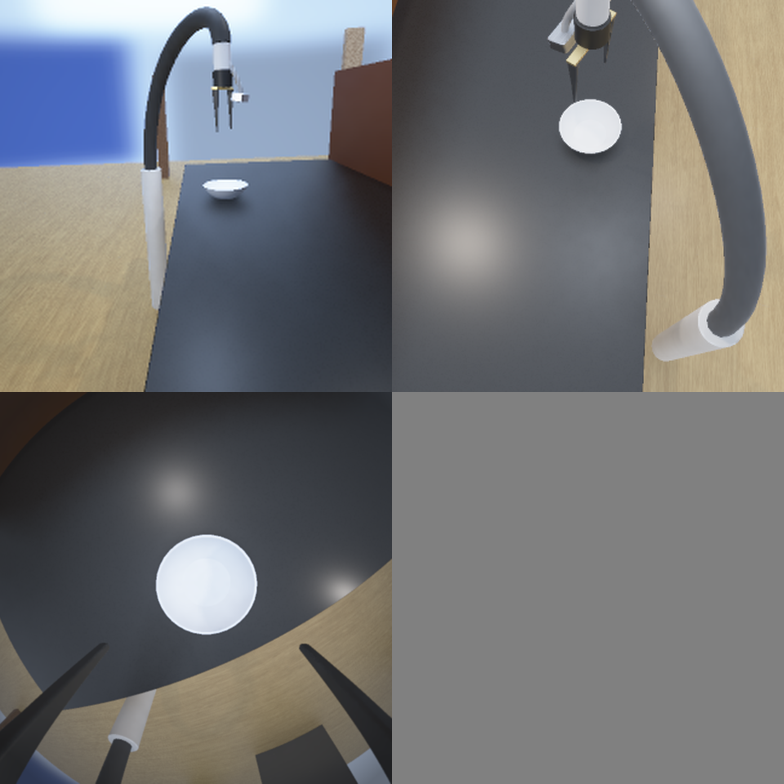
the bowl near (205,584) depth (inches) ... 11.3
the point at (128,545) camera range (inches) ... 11.2
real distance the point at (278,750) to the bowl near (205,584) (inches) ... 76.9
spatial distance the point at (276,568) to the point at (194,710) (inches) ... 49.1
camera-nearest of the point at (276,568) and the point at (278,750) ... point at (276,568)
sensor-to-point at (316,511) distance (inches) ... 10.3
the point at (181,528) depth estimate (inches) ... 10.9
